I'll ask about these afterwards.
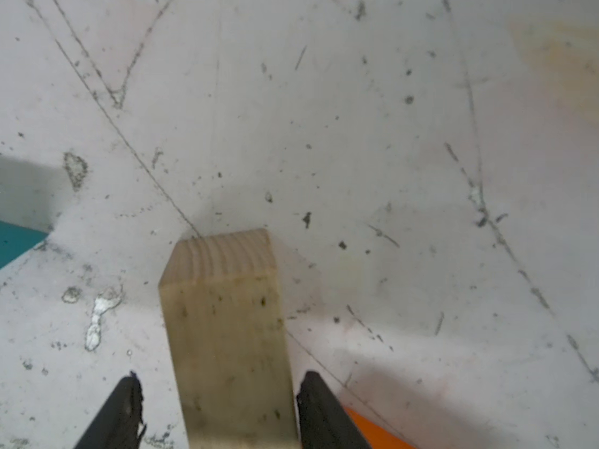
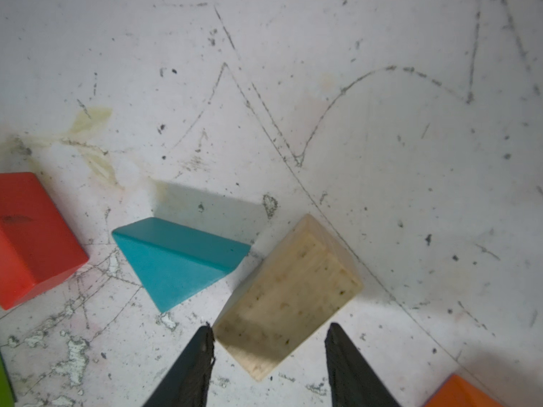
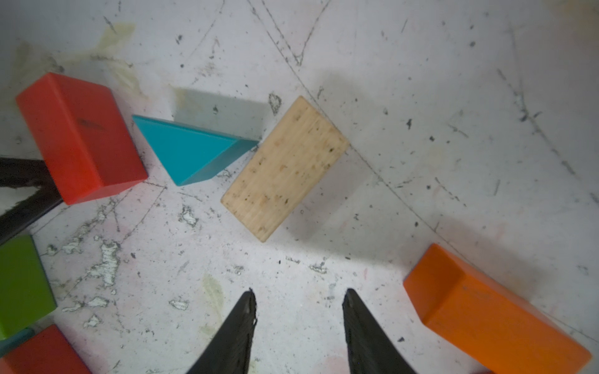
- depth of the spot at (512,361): 9.2 centimetres
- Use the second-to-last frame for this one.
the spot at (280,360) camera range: 9.9 centimetres
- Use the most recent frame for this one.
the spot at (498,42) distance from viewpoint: 9.9 centimetres
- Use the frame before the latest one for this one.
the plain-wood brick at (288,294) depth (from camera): 9.4 centimetres
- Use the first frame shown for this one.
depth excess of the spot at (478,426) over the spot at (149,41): 5.5 centimetres
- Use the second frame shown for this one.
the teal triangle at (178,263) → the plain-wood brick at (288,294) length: 4.6 centimetres
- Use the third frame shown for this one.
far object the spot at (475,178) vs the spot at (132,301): the spot at (132,301)
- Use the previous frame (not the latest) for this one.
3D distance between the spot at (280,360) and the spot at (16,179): 16.4 centimetres
